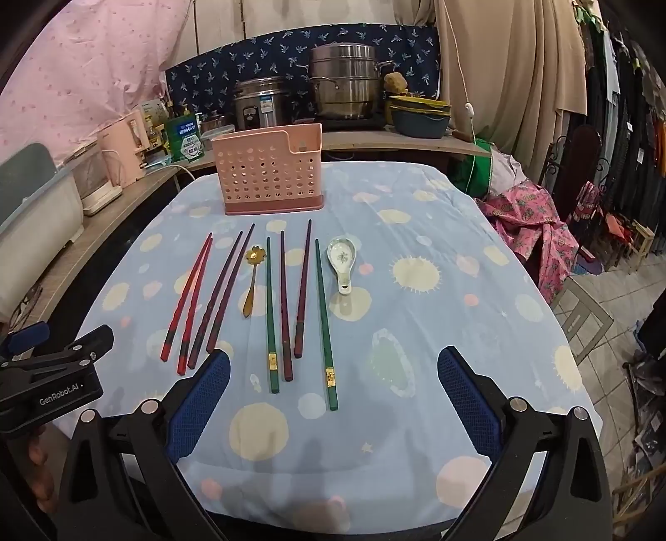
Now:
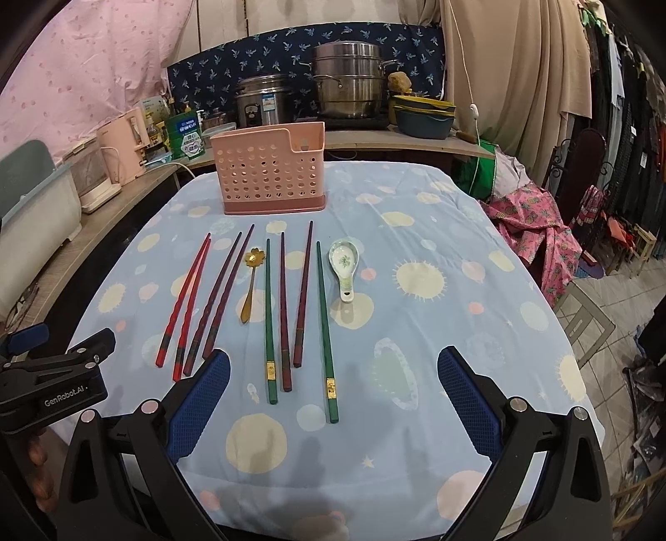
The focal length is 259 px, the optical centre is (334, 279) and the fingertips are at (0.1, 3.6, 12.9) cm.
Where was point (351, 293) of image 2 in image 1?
[349, 286]
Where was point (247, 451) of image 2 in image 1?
[249, 439]
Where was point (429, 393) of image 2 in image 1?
[426, 382]
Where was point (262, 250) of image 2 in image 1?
[263, 248]
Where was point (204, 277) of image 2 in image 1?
[207, 275]
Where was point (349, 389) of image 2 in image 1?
[347, 378]
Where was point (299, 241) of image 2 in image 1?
[299, 239]
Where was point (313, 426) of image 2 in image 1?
[313, 414]
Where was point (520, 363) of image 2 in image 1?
[515, 353]
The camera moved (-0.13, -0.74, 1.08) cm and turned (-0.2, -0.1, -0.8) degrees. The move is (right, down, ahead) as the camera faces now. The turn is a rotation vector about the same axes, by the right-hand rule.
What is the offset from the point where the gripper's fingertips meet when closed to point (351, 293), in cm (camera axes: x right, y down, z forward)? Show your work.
Same point in image 1: (349, 286)
Lens distortion: small
With the camera's turn undone = (349, 286) rotated by (0.2, 0.1, 0.8) degrees = (349, 285)
Disparity in y = 285 - 293 = -8 px, too small to triangulate
Depth ≈ 28.9 cm
Right of the camera = (x - centre x) · depth / focal length = (351 - 334) · 28.9 / 259 = 1.9 cm
Down from the camera = (y - centre y) · depth / focal length = (293 - 279) · 28.9 / 259 = 1.6 cm
Offset = (right, down, depth) - fingertips = (1.9, 1.6, 28.9) - (0.1, 3.6, 12.9) = (1.8, -2.0, 16.0) cm
Would the fingertips close on that exact spot? no
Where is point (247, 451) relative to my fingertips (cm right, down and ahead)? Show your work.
Same point in image 1: (249, 439)
Lens distortion: too large to triangulate
Depth ≈ 16.5 cm
Right of the camera ≈ -7.0 cm
Down from the camera ≈ 13.8 cm
Offset = (right, down, depth) - fingertips = (-7.0, 13.8, 16.5) - (0.1, 3.6, 12.9) = (-7.1, 10.2, 3.6) cm
Would the fingertips close on that exact spot? no
